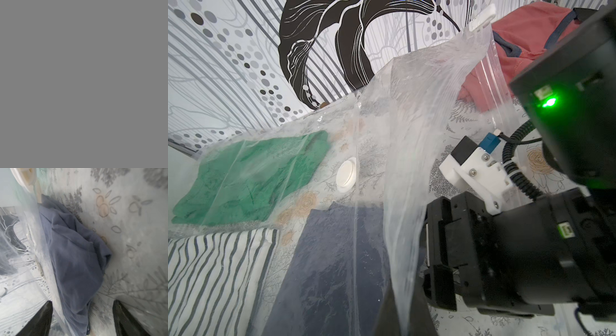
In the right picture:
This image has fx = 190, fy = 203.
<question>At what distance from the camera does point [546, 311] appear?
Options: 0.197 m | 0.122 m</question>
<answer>0.122 m</answer>
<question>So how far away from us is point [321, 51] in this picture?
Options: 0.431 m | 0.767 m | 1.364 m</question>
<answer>0.431 m</answer>
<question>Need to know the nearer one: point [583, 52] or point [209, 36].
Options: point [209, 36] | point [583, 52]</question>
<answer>point [583, 52]</answer>
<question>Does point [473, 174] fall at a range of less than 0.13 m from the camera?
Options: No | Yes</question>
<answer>No</answer>
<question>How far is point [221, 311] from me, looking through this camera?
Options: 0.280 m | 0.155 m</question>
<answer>0.280 m</answer>
